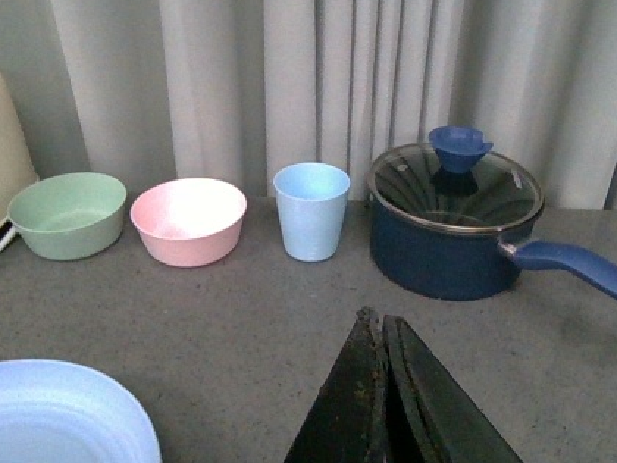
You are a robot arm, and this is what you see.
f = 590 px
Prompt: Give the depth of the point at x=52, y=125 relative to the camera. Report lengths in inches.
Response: 28.3

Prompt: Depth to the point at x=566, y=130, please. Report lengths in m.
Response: 0.680

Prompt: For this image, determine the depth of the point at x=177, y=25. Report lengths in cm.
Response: 58.7

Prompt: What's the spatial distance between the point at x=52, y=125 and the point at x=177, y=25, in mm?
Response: 239

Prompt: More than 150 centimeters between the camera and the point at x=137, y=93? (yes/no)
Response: no

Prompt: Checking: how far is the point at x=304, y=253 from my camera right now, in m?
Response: 0.595

